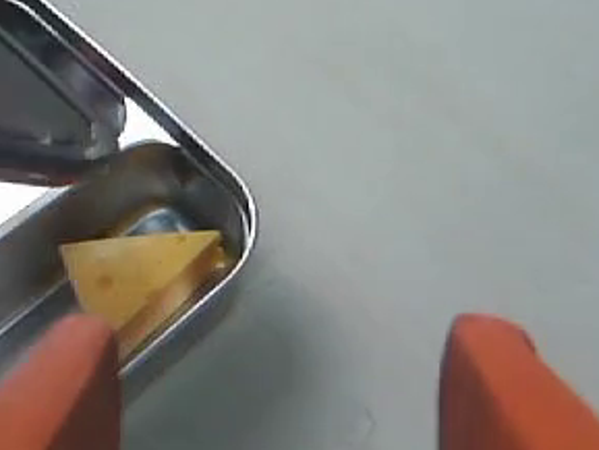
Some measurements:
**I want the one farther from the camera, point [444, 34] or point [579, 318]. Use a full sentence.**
Of point [444, 34] and point [579, 318], the more distant from the viewpoint is point [444, 34].

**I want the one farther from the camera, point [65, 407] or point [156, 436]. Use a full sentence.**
Of point [65, 407] and point [156, 436], the more distant from the viewpoint is point [156, 436].

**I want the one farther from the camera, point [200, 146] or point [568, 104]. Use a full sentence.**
Of point [200, 146] and point [568, 104], the more distant from the viewpoint is point [568, 104].

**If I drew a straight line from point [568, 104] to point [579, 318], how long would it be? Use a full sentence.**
The straight-line distance between point [568, 104] and point [579, 318] is 4.7 in.

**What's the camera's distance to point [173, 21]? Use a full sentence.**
Point [173, 21] has a depth from the camera of 21.9 in.

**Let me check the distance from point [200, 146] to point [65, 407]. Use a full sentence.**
Taking depth into account, point [200, 146] and point [65, 407] are 13.5 in apart.

